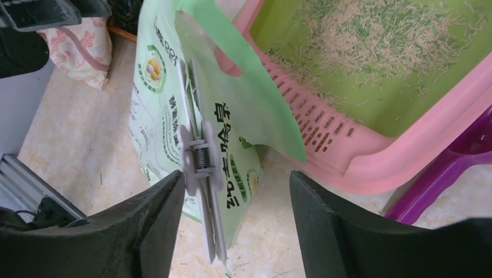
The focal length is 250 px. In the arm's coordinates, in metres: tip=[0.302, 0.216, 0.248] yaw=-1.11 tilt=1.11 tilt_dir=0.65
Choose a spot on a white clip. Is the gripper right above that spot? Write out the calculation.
White clip: pixel (200, 168)
Spot straight below the gripper: (299, 186)
Error right in the picture ~ -0.024 m
Error up in the picture ~ 0.004 m
Picture right, in the arm's axes = (cos(yaw), sin(yaw)) = (cos(-1.11), sin(-1.11)) = (0.445, -0.896)
Picture up, in the arm's axes = (-sin(yaw), cos(yaw)) = (0.896, 0.445)
Move = error right * picture right + error up * picture up = -0.024 * (0.445, -0.896) + 0.004 * (0.896, 0.445) = (-0.007, 0.023) m
Goal = tip + move = (0.302, 0.216) + (-0.007, 0.023) = (0.295, 0.239) m
Length of the move = sqrt((-0.007)**2 + 0.023**2) = 0.024 m
Lined up (within 0.02 m)? 0.024 >= 0.02, so no
